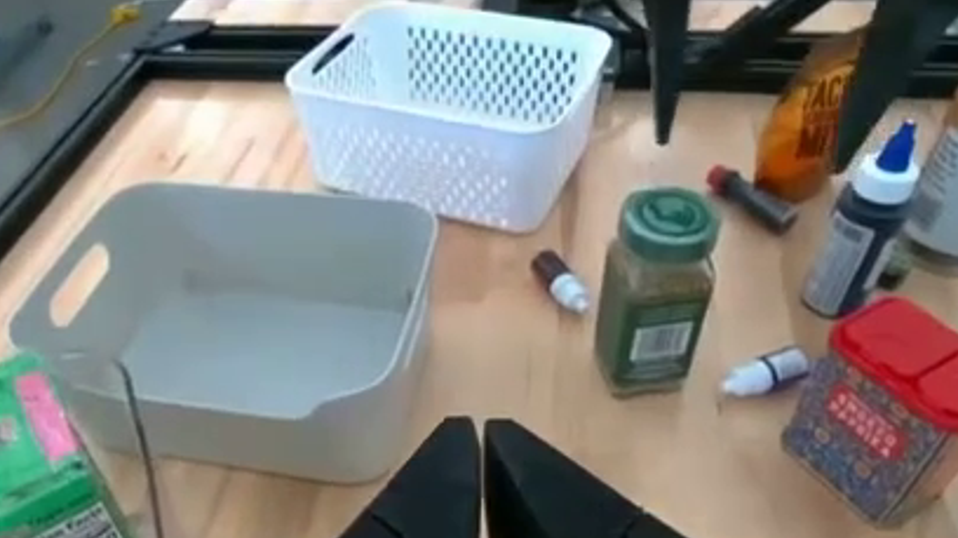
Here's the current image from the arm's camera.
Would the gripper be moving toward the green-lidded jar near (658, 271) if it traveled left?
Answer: no
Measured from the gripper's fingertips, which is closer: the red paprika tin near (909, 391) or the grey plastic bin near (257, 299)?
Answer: the red paprika tin
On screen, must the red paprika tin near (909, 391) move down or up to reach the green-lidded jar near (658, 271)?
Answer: up
